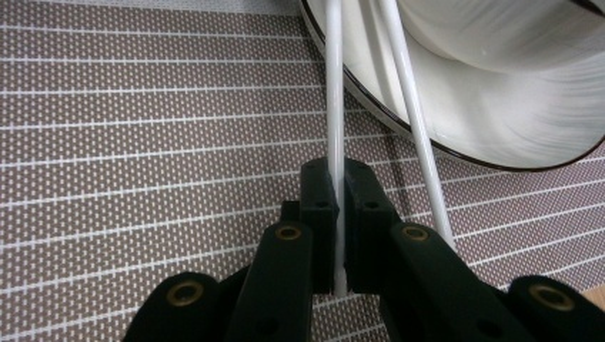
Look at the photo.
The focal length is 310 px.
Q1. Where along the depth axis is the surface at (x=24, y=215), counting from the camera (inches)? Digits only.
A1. 3.8

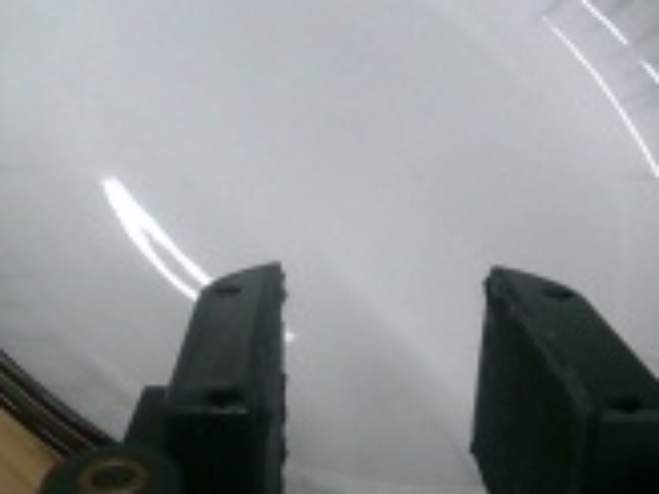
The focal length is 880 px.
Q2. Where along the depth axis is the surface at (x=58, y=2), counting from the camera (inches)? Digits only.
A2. 6.4

